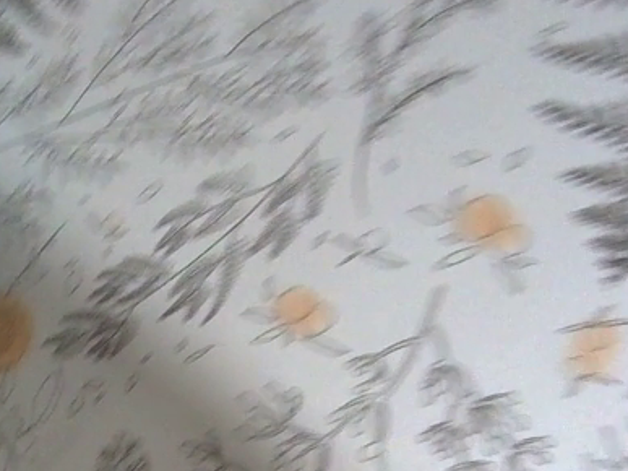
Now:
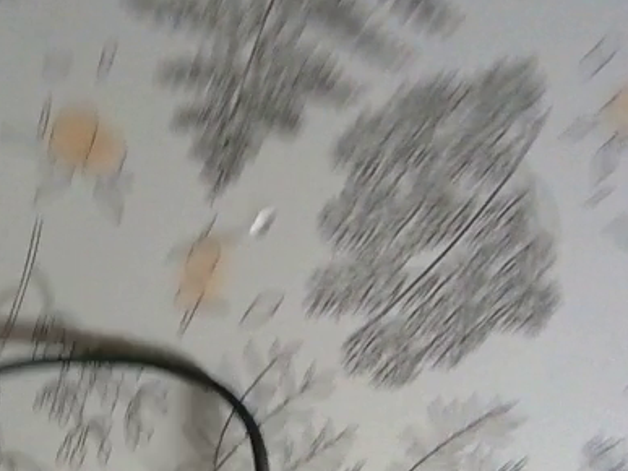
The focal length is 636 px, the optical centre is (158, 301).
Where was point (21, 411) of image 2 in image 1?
[407, 442]
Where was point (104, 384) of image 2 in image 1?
[489, 431]
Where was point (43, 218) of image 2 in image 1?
[444, 283]
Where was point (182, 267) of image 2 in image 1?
[574, 342]
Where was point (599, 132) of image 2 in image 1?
out of view
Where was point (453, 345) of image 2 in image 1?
out of view
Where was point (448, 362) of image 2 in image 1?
out of view
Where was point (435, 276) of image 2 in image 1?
out of view
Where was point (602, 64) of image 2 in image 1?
out of view
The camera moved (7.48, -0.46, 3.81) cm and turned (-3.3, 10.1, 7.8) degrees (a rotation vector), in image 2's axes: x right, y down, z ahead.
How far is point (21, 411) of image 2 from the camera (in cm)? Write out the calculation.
Same point in image 1: (407, 442)
Lens distortion: small
Without the rotation = (407, 442) rotated by (3.3, -10.1, -7.8) degrees = (297, 372)
Shift in x = 297 − 21 = 276 px
Pixels from centre = 297 − 158 = 139 px
Depth = (focal length × move right − pixels from centre × move ahead) ÷ shift = (636 × 7.48 − 139 × 3.81) ÷ 276 = (4757.28 − 529.59) ÷ 276 = 4227.69 ÷ 276 = 15.3 cm
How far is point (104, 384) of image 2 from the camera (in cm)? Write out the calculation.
Same point in image 1: (489, 431)
Lens distortion: small
Without the rotation = (489, 431) rotated by (3.3, -10.1, -7.8) degrees = (366, 350)
Shift in x = 366 − 104 = 262 px
Pixels from centre = 366 − 158 = 208 px
Depth = (focal length × move right − pixels from centre × move ahead) ÷ shift = (636 × 7.48 − 208 × 3.81) ÷ 262 = (4757.28 − 792.48) ÷ 262 = 3964.8 ÷ 262 = 15.1 cm
